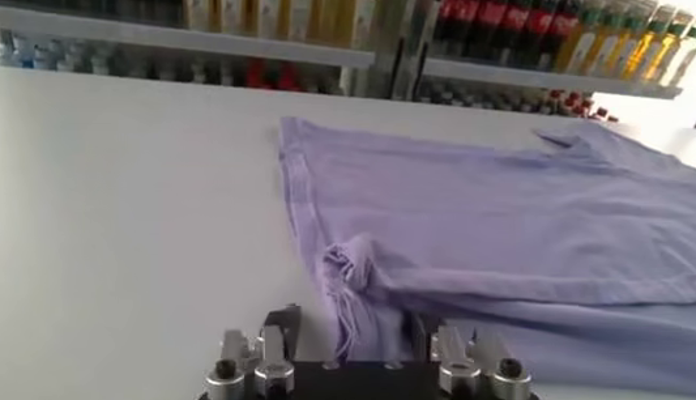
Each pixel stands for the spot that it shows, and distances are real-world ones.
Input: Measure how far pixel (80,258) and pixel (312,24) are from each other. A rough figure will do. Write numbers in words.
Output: thirty-five inches
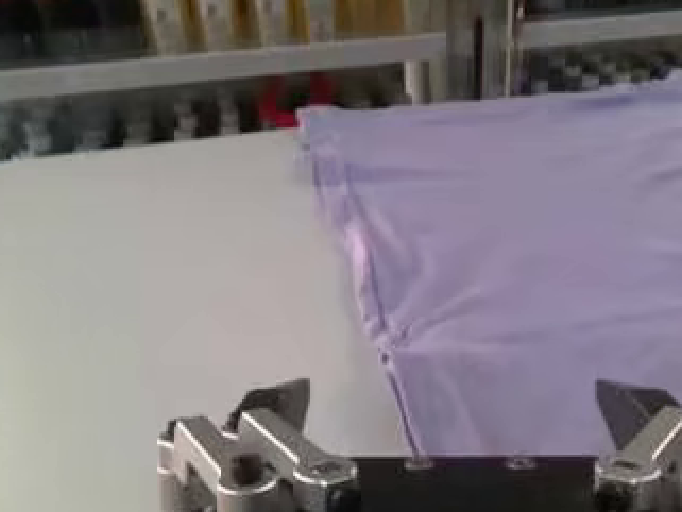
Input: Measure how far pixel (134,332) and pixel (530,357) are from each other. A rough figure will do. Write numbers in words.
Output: seven inches
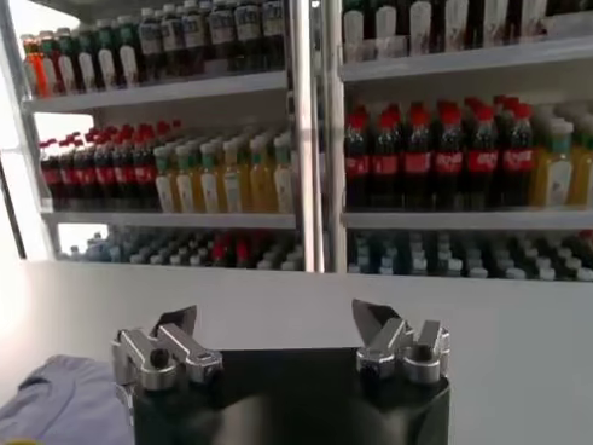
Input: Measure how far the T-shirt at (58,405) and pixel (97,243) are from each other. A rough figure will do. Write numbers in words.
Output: forty-five inches
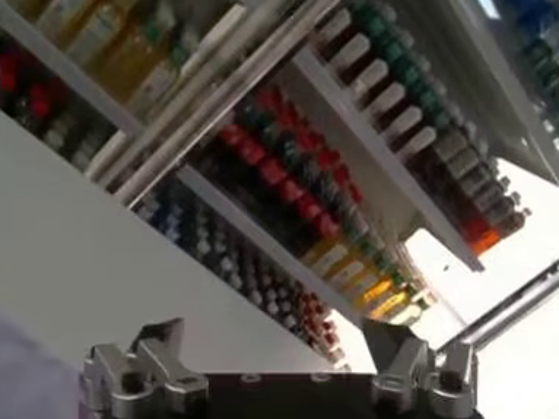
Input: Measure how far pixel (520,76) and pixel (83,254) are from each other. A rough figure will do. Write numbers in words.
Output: forty-eight inches
